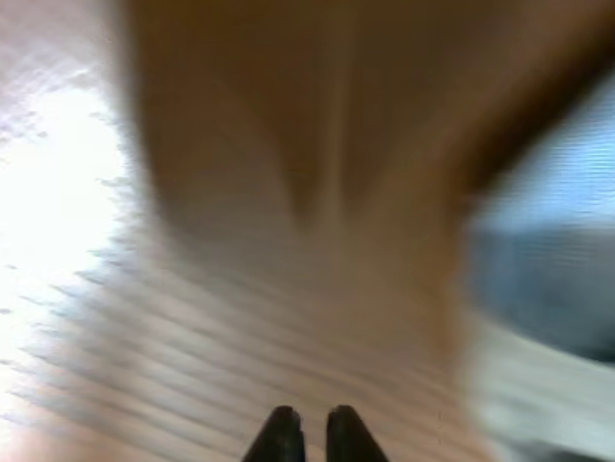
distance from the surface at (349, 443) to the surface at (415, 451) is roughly 11.0 centimetres
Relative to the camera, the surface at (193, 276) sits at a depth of 12.3 centimetres.
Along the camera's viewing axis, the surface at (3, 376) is 12.5 centimetres out.
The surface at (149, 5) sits 9.5 centimetres from the camera.
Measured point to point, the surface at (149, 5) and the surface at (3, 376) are 9.5 centimetres apart.
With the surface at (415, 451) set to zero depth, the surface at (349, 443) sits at -9.6 centimetres.
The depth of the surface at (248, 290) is 12.8 centimetres.
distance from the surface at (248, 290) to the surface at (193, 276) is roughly 1.4 centimetres
